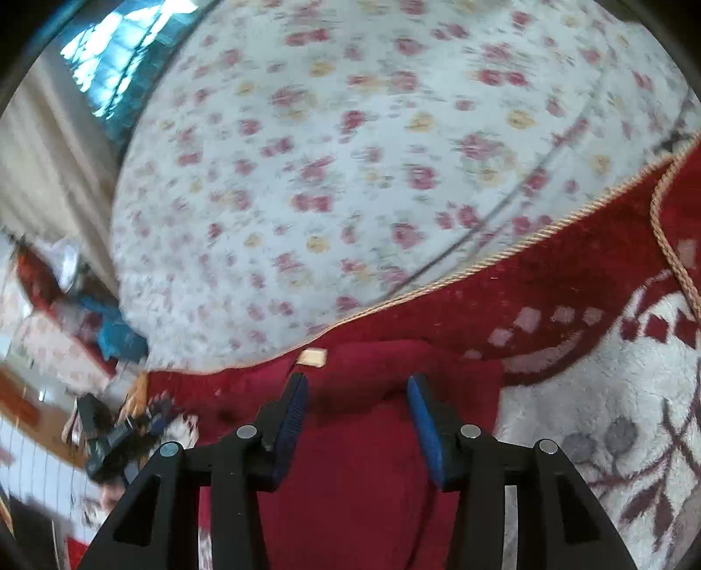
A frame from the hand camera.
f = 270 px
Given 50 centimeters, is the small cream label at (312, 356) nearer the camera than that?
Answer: yes
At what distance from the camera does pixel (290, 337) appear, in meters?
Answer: 0.406 meters
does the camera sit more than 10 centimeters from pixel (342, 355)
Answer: yes
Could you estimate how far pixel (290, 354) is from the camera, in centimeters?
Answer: 41.1 centimeters
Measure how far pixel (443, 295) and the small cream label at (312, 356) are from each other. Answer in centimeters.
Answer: 16.9 centimeters
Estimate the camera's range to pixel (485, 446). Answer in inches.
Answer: 2.6 inches
